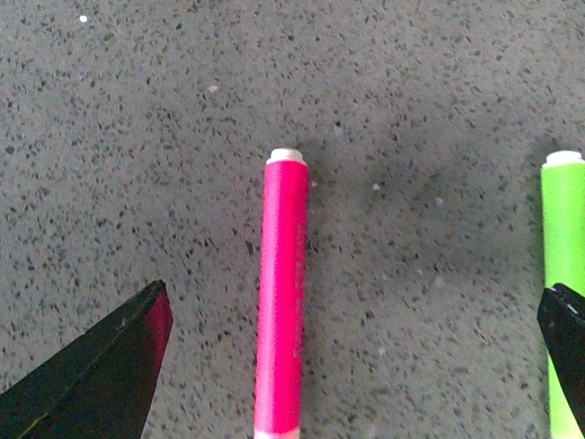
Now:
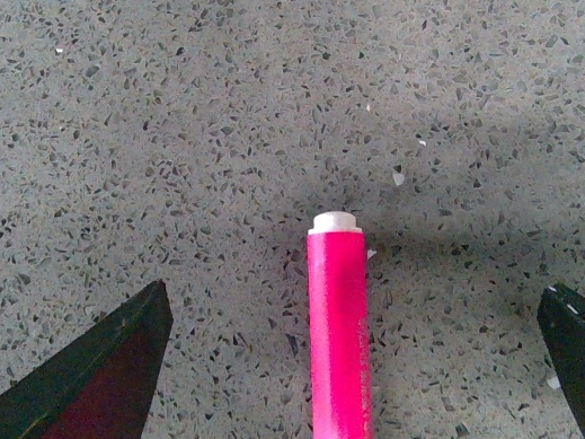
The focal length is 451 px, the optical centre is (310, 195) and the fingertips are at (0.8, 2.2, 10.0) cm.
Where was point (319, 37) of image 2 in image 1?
[287, 24]
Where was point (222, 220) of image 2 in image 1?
[202, 154]
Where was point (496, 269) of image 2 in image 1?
[404, 200]
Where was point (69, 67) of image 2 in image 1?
[90, 32]
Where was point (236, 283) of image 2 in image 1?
[209, 201]
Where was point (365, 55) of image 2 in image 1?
[320, 39]
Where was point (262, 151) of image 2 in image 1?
[236, 105]
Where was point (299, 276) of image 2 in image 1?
[257, 198]
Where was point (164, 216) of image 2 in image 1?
[158, 149]
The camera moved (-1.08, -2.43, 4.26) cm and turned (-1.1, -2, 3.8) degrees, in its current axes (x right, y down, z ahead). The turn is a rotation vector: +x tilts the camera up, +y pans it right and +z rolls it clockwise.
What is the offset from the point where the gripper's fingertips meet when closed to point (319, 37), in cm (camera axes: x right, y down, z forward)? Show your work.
Match in image 1: (287, 24)
Lens distortion: small
Corrected for the turn = (287, 24) rotated by (1.1, 2, -3.8) degrees = (291, 16)
Disparity in x = 291 - 319 = -28 px
Pixels from centre = 291 - 310 = -19 px
Depth = (focal length * move right - pixels from centre * move ahead) / disparity = (451 * (-1.08) - (-19) * 4.26) / (-28) = (-487.08 - (-80.94)) / (-28) = -406.14 / (-28) = 14.5 cm
Right of the camera = (x - centre x) * depth / focal length = (319 - 310) * 14.5 / 451 = 0.3 cm
Down from the camera = (y - centre y) * depth / focal length = (37 - 195) * 14.5 / 451 = -5.1 cm
Offset = (right, down, depth) - fingertips = (0.3, -5.1, 14.5) - (0.8, 2.2, 10.0) = (-0.5, -7.3, 4.5) cm
Is that point where the fingertips would close? no
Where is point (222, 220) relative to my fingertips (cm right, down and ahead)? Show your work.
Match in image 1: (202, 154)
Lens distortion: small
Corrected for the turn = (202, 154) rotated by (1.1, 2, -3.8) degrees = (216, 152)
Disparity in y = 152 - 220 = -68 px
Pixels from centre = 152 - 195 = -43 px
Depth = (focal length * move down - pixels from centre * move ahead) / disparity = (451 * (-2.43) - (-43) * 4.26) / (-68) = (-1095.93 - (-183.18)) / (-68) = -912.75 / (-68) = 13.4 cm
Right of the camera = (x - centre x) * depth / focal length = (222 - 310) * 13.4 / 451 = -2.6 cm
Down from the camera = (y - centre y) * depth / focal length = (220 - 195) * 13.4 / 451 = 0.7 cm
Offset = (right, down, depth) - fingertips = (-2.6, 0.7, 13.4) - (0.8, 2.2, 10.0) = (-3.4, -1.5, 3.4) cm
Is that point where the fingertips would close? no
